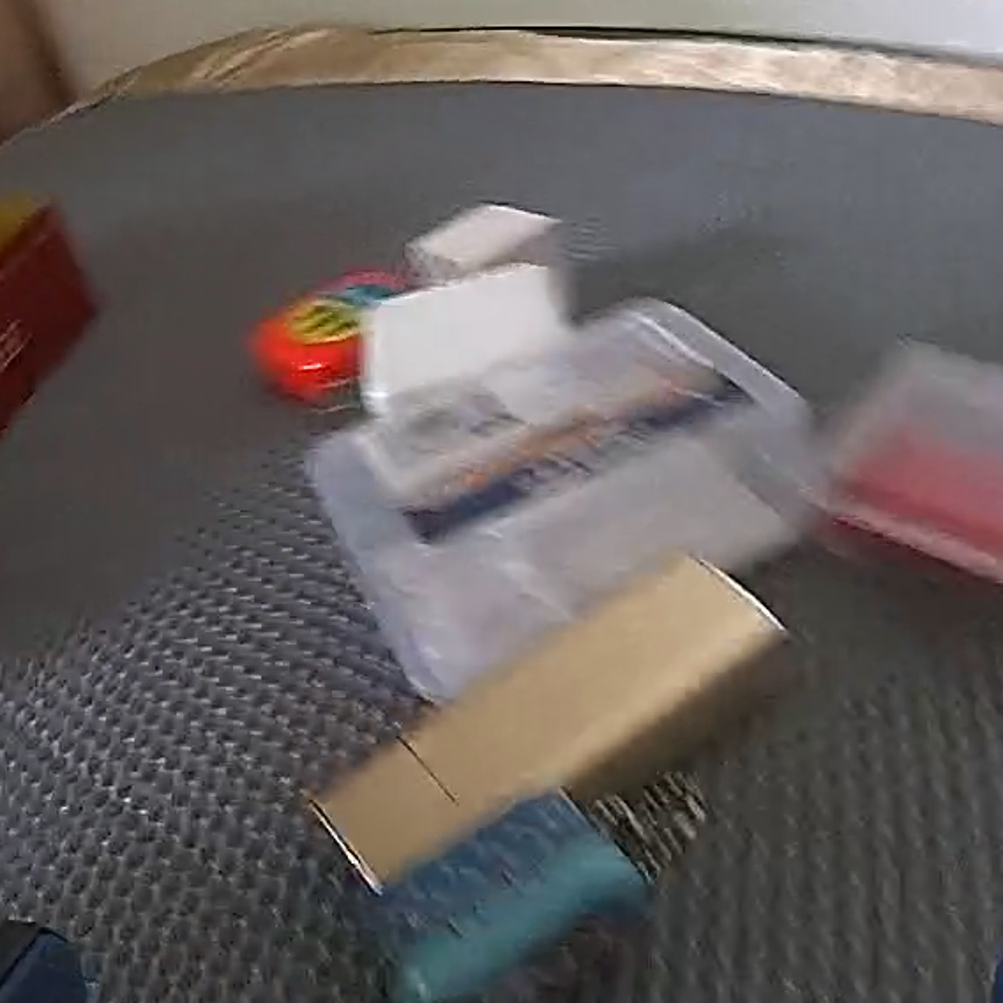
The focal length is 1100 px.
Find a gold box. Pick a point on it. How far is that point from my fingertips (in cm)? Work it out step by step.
Where the fingertips would meet: pixel (552, 910), depth ≈ 12.9 cm
Gold box: pixel (608, 701), depth ≈ 20.4 cm
Forward = object depth - fingertip depth = 20.4 - 12.9 = 7.5 cm
Right of the fingertips ≈ 1.1 cm
Down from the fingertips ≈ -1.9 cm
Distance = sqrt(forward^2 + right^2 + down^2) = sqrt(7.5^2 + 1.1^2 + (-1.9)^2) = 7.8 cm
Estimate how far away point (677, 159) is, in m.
0.43
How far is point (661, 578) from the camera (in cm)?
22.2
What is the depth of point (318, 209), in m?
0.47
